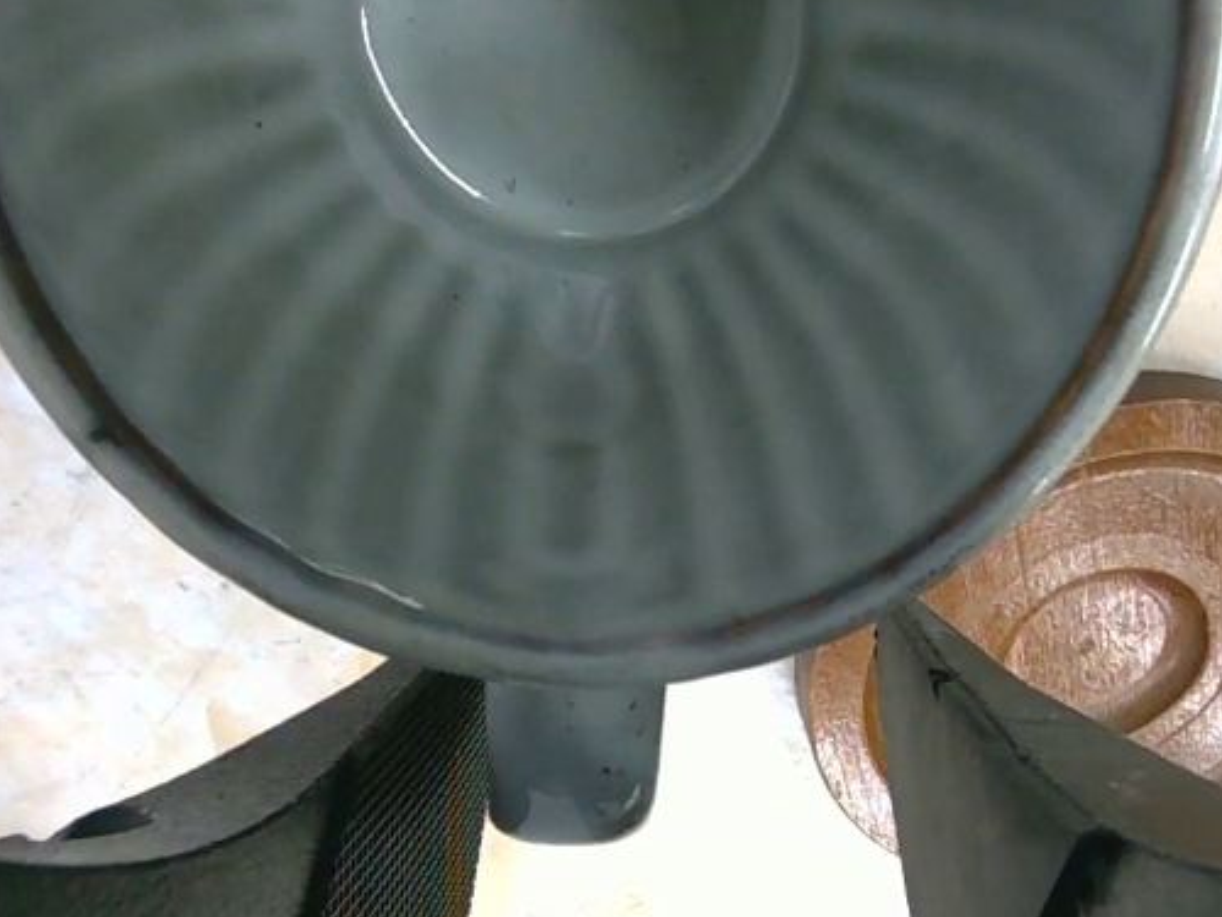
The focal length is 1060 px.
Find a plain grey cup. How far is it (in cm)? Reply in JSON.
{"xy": [575, 248], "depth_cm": 11.8}
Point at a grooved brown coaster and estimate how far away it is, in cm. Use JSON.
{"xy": [1179, 597], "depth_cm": 18.9}
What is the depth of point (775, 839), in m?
0.219
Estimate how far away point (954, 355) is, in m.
0.088
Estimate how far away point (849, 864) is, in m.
0.225
